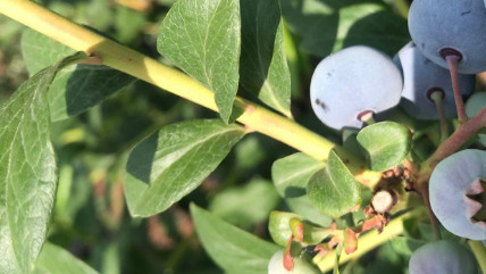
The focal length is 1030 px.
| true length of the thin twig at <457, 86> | 0.4 inches. |
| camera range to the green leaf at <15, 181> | 5.9 inches. |
